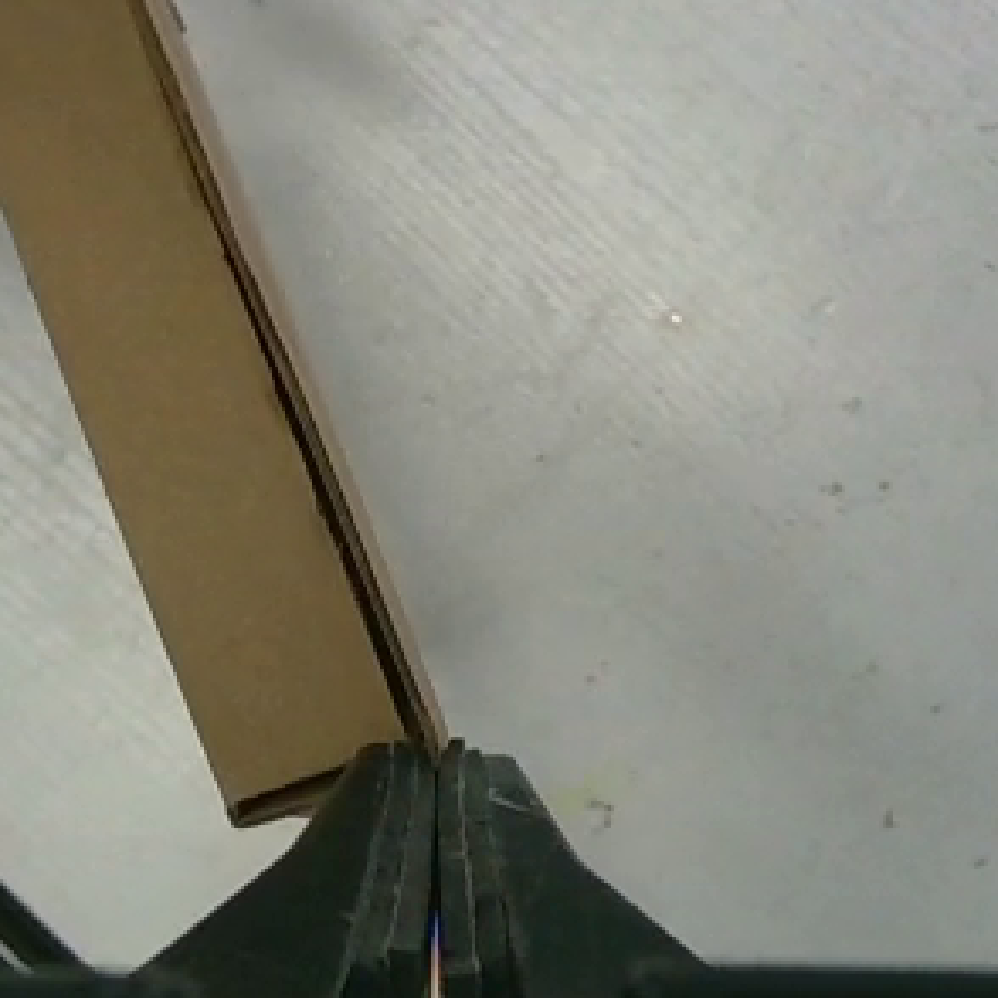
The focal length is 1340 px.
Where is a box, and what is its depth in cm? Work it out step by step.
Pixel: (59, 32)
Opposite edges: (47, 327), (257, 248)
Apparent size = sqrt((257 - 47)**2 + (327 - 248)**2) = 224 px
Physical size ~ 2.7 cm
Distance = focal length * physical size / apparent size = 1340 * 2.7 / 224 = 16.2 cm
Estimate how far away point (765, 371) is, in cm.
28.3
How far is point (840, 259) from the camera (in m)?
0.281
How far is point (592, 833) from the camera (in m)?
0.289
